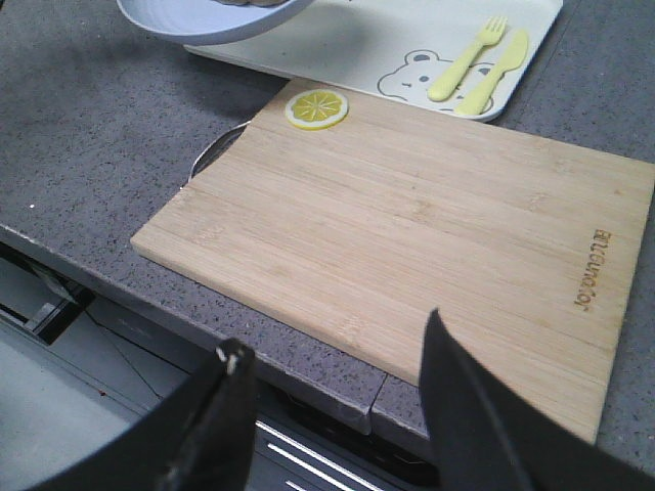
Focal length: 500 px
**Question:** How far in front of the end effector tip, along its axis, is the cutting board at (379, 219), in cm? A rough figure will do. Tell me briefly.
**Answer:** 26 cm.

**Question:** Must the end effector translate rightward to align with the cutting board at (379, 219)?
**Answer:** Yep

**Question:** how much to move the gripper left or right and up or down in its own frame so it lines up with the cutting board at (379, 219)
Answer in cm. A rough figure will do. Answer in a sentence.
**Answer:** Move 4 cm to the right and 5 cm down.

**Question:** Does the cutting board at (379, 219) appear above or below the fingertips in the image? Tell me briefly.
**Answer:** The cutting board at (379, 219) appears above the fingertips in the image.

